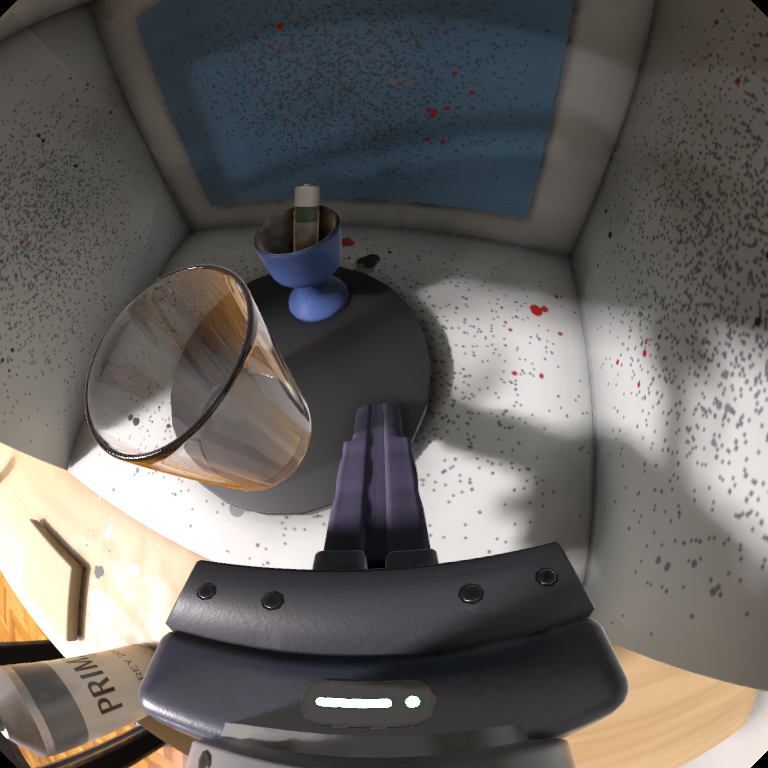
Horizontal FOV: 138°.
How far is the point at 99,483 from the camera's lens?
175mm

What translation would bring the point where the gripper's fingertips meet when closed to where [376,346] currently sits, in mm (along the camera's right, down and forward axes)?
(-2, -41, 27)

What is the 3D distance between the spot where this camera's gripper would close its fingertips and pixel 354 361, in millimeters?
42

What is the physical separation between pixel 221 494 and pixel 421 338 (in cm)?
15.1

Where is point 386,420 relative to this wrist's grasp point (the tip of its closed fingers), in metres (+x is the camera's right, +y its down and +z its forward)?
(0.004, -0.002, -0.023)

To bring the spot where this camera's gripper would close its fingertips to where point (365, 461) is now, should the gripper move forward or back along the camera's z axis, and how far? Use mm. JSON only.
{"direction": "back", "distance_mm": 55}

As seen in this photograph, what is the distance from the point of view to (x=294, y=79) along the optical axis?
14.3 centimetres

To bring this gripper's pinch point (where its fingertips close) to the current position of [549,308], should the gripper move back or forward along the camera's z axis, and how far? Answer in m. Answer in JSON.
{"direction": "forward", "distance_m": 0.054}

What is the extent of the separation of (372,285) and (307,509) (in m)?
0.151

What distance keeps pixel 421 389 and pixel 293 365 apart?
0.259 feet

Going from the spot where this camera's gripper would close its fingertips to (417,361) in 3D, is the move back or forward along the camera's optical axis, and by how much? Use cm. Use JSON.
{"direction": "forward", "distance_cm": 2.1}

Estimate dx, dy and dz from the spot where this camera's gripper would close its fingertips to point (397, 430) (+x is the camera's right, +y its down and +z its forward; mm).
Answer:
(8, 2, -32)

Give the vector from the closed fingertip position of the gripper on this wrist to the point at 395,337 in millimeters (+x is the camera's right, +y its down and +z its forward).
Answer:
(10, -47, 29)

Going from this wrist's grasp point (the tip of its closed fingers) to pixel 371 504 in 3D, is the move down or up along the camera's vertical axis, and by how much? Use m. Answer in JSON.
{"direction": "down", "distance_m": 0.018}

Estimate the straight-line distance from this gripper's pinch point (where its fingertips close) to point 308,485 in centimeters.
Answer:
5.2

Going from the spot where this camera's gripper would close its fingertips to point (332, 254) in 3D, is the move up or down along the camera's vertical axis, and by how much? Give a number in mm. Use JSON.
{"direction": "up", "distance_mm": 88}

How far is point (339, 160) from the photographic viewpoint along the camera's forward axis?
0.676 feet

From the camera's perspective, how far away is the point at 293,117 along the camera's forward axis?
173 mm

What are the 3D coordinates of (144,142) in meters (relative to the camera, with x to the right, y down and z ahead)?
(-0.235, -0.237, 0.186)

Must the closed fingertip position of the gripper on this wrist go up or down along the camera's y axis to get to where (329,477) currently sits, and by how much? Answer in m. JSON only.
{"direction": "down", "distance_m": 0.031}
